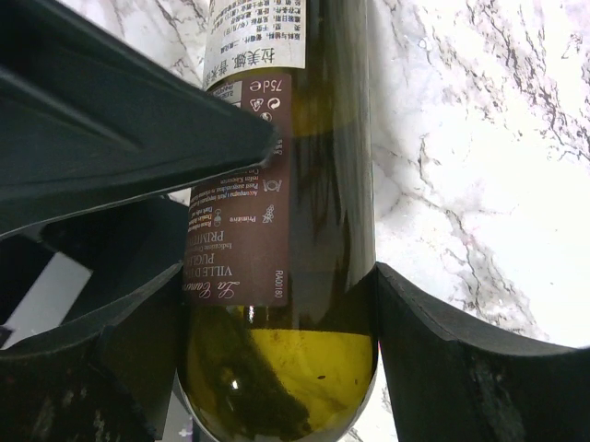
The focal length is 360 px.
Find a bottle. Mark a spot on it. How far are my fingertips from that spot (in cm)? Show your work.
Where the fingertips would meet: at (283, 271), depth ≈ 14.9 cm
Bottle: at (277, 366), depth ≈ 9.6 cm
Ahead = object depth - fingertip depth = 9.6 - 14.9 = -5.3 cm
Right of the fingertips ≈ 0.1 cm
Down from the fingertips ≈ 1.9 cm
Total distance = sqrt(ahead^2 + right^2 + down^2) = sqrt((-5.3)^2 + 0.1^2 + 1.9^2) = 5.6 cm
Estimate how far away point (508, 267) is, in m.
0.229
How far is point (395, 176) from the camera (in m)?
0.229
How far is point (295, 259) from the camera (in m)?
0.103
